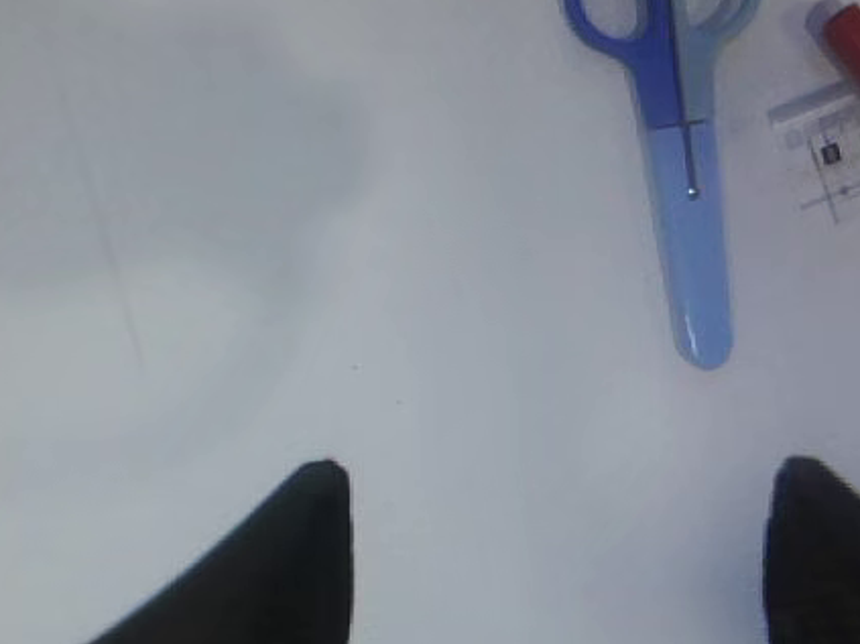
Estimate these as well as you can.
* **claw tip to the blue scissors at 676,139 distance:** 16.4 centimetres
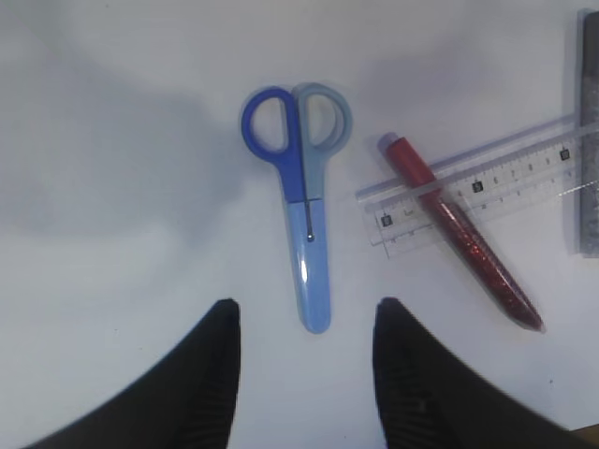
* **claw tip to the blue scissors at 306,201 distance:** 10.7 centimetres
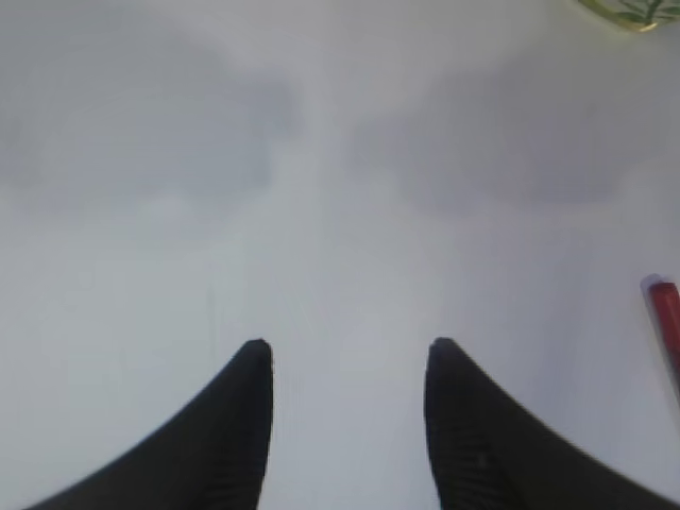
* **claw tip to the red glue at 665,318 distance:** 20.8 centimetres
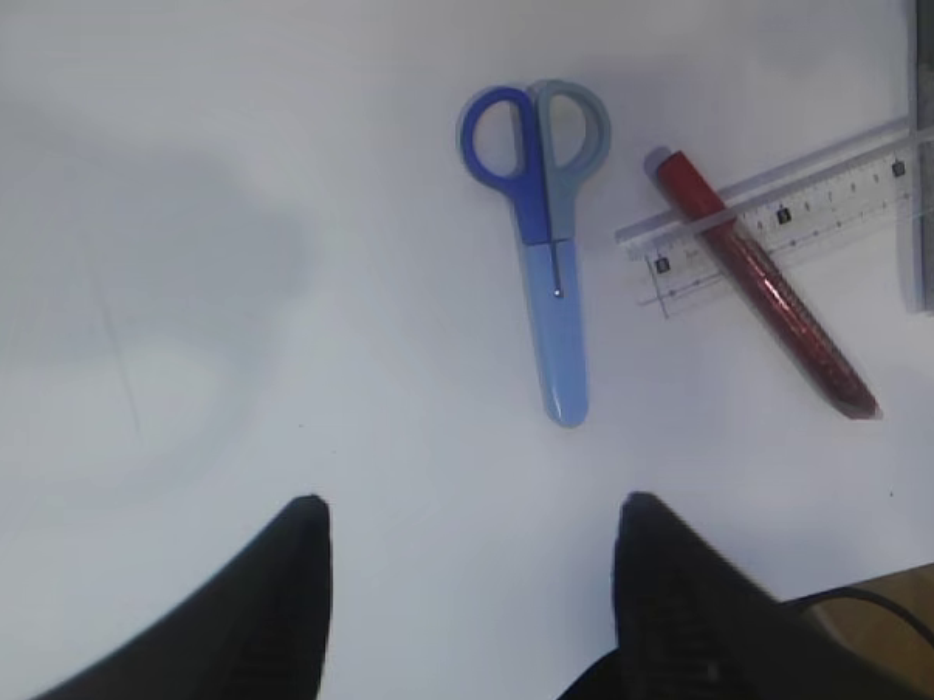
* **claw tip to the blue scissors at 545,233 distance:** 16.6 centimetres
